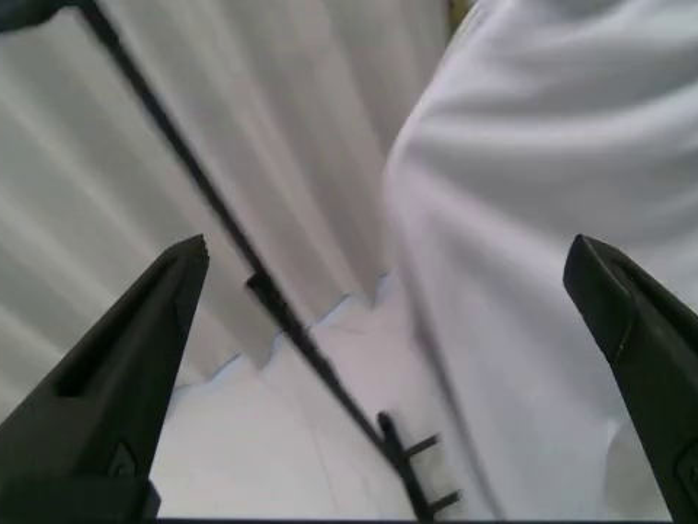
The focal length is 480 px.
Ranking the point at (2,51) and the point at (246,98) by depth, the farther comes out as the point at (246,98).
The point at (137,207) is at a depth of 46.0 inches.
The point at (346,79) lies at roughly 45.4 inches from the camera.
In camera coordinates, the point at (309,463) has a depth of 49.3 inches.
